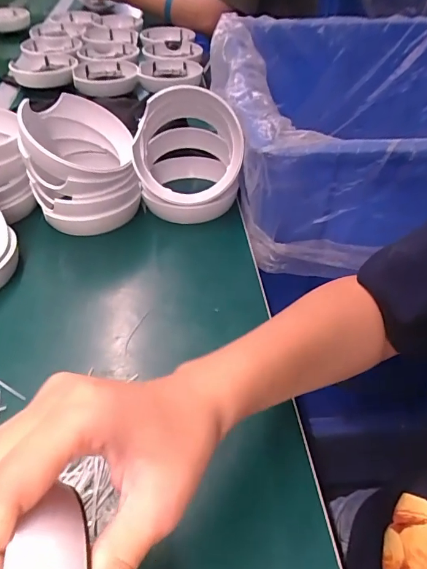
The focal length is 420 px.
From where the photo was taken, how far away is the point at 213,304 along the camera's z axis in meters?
0.401

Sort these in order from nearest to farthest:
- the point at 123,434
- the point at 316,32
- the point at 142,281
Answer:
the point at 123,434 → the point at 142,281 → the point at 316,32

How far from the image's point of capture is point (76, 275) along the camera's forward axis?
0.421m

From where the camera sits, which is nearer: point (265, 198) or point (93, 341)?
point (93, 341)

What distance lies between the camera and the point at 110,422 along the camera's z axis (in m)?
0.153

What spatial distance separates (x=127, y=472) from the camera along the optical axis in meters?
0.162

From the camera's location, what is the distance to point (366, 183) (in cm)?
40.8

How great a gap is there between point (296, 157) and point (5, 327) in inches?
11.70

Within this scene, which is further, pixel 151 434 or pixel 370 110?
pixel 370 110

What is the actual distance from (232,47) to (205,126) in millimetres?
139

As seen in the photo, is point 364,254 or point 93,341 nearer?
point 93,341

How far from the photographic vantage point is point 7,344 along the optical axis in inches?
14.08

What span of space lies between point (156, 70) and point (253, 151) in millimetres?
505

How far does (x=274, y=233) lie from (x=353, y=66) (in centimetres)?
47.5

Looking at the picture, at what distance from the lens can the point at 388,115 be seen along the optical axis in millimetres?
783

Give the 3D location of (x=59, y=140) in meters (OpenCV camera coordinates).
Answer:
(-0.180, -0.169, 0.496)

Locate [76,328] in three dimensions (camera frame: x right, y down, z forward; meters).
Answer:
(-0.121, 0.039, 0.374)

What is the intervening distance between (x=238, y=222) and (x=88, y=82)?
17.07 inches

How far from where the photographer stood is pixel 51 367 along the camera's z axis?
0.344 metres

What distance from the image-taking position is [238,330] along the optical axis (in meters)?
0.378

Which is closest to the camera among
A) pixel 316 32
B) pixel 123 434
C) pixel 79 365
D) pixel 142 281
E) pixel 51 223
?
pixel 123 434

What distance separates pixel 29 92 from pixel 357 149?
0.651 m

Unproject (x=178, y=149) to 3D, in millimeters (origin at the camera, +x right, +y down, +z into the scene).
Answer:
(-45, -173, 542)
